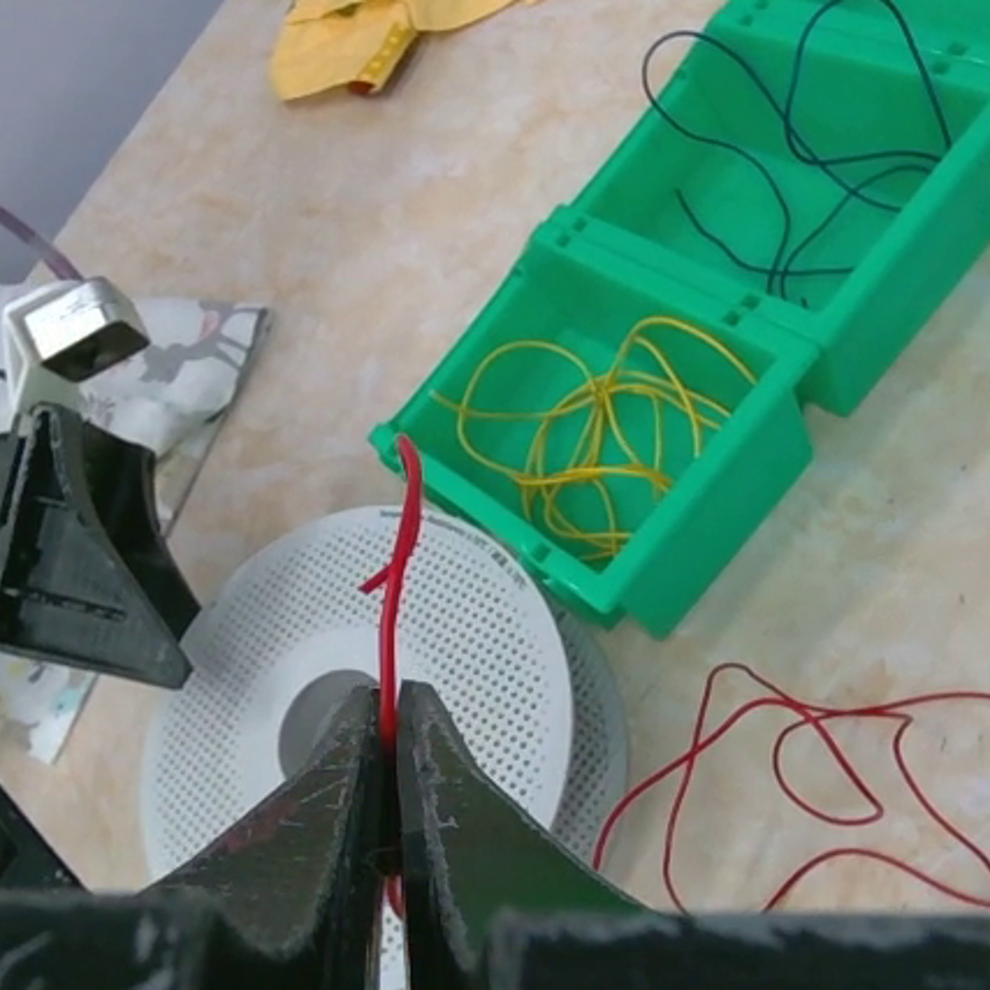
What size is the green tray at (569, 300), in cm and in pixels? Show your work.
True span ≈ 12.1 cm
Edges: (510, 548), (713, 297)
Apparent span = √((713 − 510)² + (548 − 297)²) = 323 px
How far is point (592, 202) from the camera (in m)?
0.471
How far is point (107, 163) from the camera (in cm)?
84.2
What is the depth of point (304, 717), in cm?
42.1
